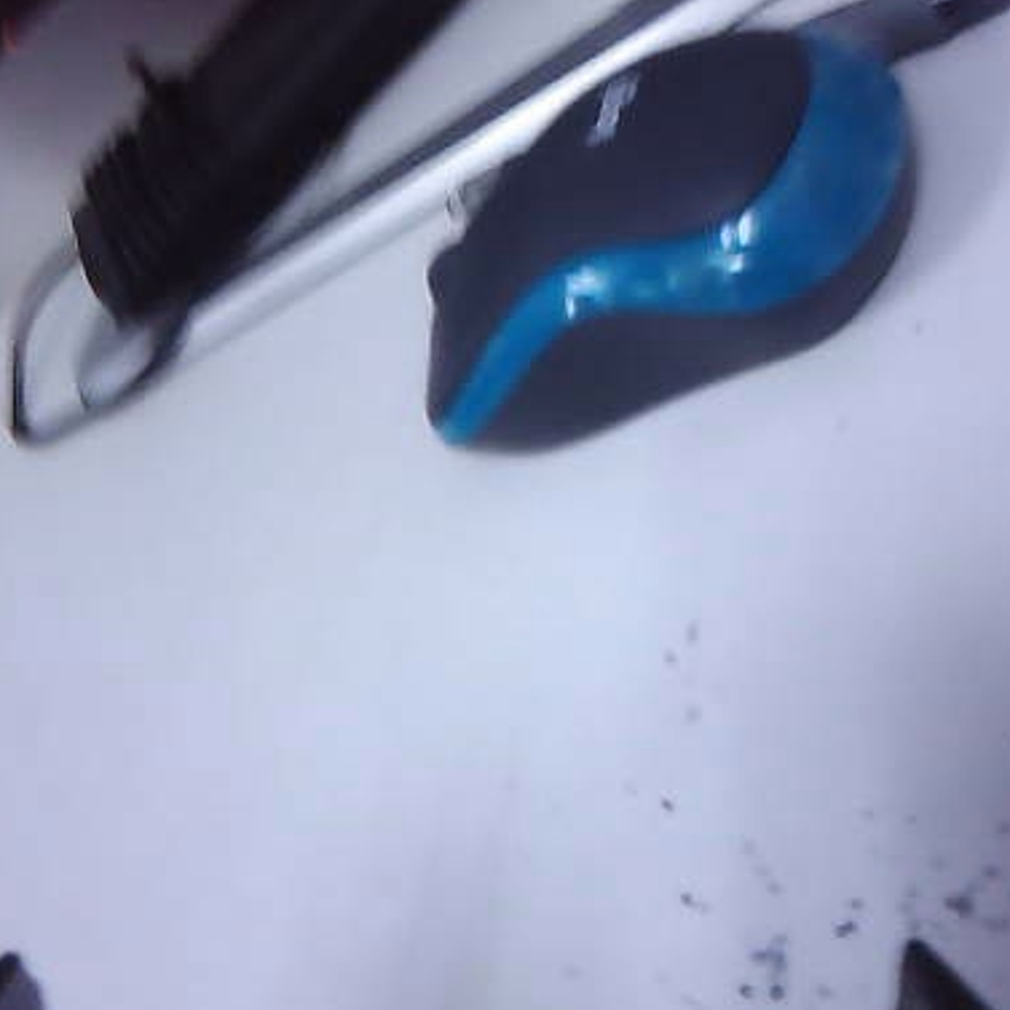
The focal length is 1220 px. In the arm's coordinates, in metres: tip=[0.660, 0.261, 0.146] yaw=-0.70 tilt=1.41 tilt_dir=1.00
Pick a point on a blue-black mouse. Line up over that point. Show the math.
Blue-black mouse: at (684, 223)
Going straight down, the gripper lands: below the image
Gap right in the image ≈ 0.015 m
Gap up in the image ≈ 0.114 m
Image right, in the arm's axes = (cos(yaw), sin(yaw)) = (cos(-0.70), sin(-0.70)) = (0.765, -0.644)
Image up, in the arm's axes = (-sin(yaw), cos(yaw)) = (0.644, 0.765)
Move = gap right × image right + gap up × image up = 0.015 × (0.765, -0.644) + 0.114 × (0.644, 0.765) = (0.085, 0.078) m
Goal = tip + move = (0.660, 0.261) + (0.085, 0.078) = (0.745, 0.339) m
Length of the move = √(0.085² + 0.078²) = 0.115 m
Lined up already (within 0.02 m)? 0.115 ≥ 0.02, so no
